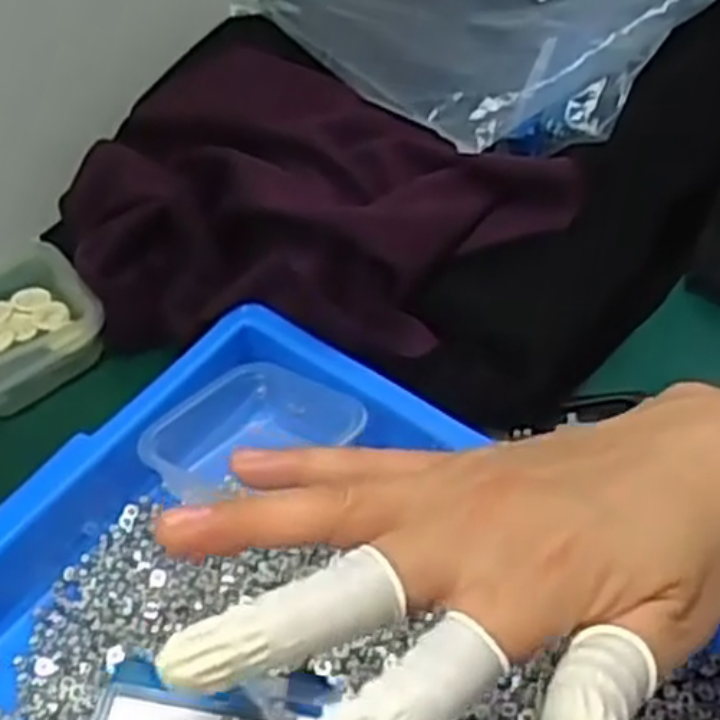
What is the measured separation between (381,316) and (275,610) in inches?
9.55

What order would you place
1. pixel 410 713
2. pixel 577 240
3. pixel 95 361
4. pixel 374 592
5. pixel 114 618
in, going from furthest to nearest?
pixel 95 361
pixel 577 240
pixel 114 618
pixel 374 592
pixel 410 713

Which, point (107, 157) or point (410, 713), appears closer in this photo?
point (410, 713)

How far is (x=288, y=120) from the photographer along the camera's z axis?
500 mm

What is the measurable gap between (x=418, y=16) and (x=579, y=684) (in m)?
0.433

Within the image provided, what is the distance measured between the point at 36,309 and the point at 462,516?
361 millimetres

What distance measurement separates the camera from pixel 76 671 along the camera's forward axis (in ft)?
1.368

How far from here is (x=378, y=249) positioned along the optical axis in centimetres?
46.6

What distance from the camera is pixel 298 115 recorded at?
50.2 cm

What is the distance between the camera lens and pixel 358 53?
1.816 feet

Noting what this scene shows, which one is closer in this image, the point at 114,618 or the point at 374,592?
the point at 374,592

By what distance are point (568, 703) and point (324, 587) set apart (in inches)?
2.46

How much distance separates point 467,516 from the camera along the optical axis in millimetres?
264

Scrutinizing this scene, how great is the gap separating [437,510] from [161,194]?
0.285 metres

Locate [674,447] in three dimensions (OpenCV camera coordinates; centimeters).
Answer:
(8.8, 2.4, 28.5)

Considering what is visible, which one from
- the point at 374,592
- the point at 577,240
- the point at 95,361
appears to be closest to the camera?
the point at 374,592

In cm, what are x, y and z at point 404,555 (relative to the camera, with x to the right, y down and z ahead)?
(1.1, 4.9, 25.7)

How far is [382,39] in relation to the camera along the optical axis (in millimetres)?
556

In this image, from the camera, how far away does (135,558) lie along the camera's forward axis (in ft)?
1.470

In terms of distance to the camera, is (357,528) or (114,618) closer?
(357,528)

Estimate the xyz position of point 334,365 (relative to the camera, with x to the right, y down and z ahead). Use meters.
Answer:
(-0.012, 0.003, 0.467)

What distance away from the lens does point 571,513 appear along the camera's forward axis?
254mm

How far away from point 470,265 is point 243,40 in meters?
0.211
